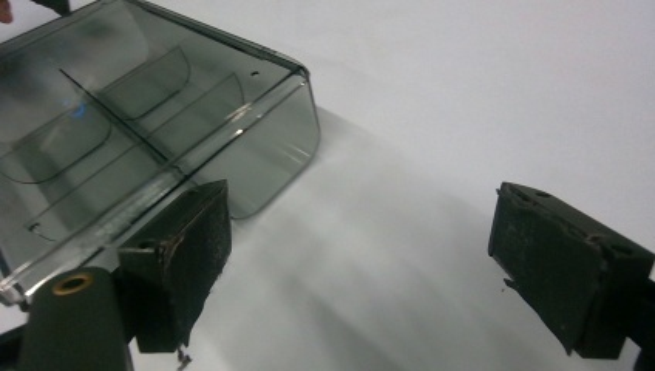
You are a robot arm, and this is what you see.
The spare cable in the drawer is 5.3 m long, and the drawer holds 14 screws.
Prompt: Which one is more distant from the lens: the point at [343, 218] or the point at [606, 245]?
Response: the point at [343, 218]

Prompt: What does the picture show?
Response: A clear, smoky-tinted plastic container with dividers sits on a white surface, next to the open black jaws of a gripper.

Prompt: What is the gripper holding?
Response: Nothing; its jaws are open and empty.

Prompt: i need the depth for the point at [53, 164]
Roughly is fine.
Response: 198 millimetres

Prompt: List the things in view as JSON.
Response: ["clear plastic divided container", "black gripper jaws", "white surface"]

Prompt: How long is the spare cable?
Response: The spare cable is 5.3 m long.

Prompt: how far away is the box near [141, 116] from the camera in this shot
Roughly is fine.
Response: 215 millimetres

